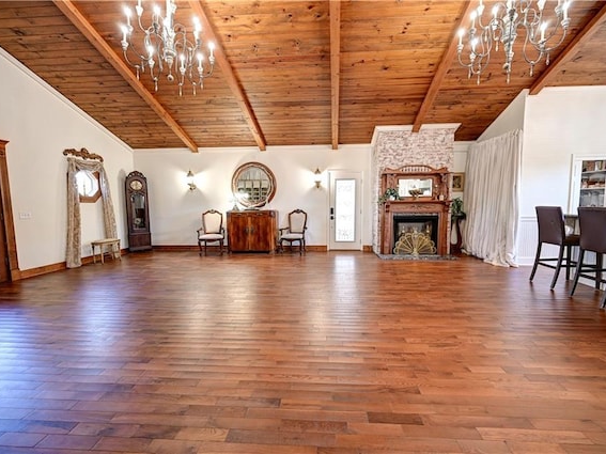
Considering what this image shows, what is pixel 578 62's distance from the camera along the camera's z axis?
15.3 feet

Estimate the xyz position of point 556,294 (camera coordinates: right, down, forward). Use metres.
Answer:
(3.32, 0.88, 3.74)

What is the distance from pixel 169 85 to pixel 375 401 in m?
5.95

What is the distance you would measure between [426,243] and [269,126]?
14.6 ft

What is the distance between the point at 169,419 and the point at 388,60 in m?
5.29

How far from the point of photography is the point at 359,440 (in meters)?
1.49

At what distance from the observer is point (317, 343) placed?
8.30 feet

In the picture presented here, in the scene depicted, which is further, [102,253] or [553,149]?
[102,253]

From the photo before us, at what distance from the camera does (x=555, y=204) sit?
5.40 metres

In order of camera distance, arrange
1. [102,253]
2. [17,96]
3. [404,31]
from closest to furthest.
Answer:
1. [404,31]
2. [17,96]
3. [102,253]

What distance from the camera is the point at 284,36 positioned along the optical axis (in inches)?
170

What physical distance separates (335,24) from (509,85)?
362 cm

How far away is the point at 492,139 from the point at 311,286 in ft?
16.6

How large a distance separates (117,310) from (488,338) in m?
3.91

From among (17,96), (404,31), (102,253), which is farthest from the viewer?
(102,253)

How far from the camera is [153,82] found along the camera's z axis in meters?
5.39

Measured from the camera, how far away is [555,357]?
2240 millimetres

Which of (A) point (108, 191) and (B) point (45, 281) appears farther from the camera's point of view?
(A) point (108, 191)

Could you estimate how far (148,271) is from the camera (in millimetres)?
5338

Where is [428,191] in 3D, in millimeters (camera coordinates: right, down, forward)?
(2916, -822, 6693)

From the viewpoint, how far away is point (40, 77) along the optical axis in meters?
5.26

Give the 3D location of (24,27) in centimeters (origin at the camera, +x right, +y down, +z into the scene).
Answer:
(-404, -290, 429)

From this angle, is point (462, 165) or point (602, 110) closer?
point (602, 110)
